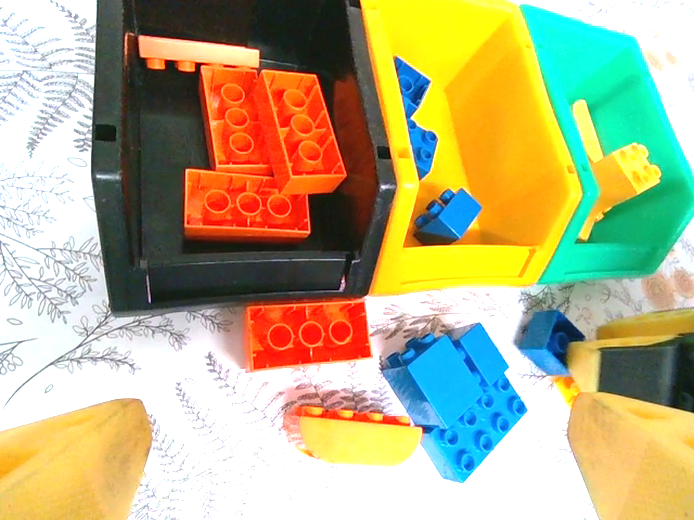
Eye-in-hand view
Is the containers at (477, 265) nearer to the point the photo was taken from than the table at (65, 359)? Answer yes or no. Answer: No.
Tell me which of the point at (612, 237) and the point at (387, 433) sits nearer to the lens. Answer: The point at (387, 433).
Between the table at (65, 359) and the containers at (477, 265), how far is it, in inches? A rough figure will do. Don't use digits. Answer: Eight inches.
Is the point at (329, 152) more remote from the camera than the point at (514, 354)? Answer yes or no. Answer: No.
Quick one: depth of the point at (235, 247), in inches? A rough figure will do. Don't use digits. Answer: Nine inches.
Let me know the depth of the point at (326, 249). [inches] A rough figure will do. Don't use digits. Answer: Ten inches.
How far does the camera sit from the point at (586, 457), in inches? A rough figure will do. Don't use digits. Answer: Three inches.
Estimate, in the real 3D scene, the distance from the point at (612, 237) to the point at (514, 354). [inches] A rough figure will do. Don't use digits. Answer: Five inches.
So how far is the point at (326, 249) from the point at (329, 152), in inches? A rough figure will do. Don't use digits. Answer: Two inches.
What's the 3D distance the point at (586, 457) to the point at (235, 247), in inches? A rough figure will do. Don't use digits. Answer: Seven inches.
